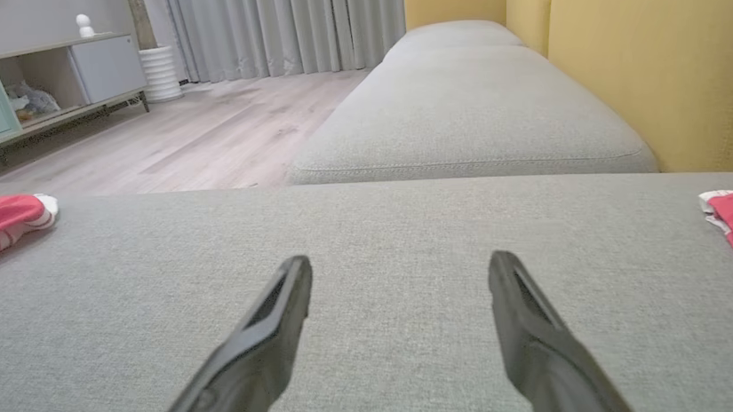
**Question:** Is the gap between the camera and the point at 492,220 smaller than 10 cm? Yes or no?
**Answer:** no

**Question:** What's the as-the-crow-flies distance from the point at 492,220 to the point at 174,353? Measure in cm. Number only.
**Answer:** 24.2

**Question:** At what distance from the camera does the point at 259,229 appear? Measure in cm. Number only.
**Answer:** 38.4

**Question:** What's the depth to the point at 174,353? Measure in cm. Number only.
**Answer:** 25.6

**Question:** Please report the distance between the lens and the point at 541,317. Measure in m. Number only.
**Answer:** 0.086

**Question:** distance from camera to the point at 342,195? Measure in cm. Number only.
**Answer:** 44.4

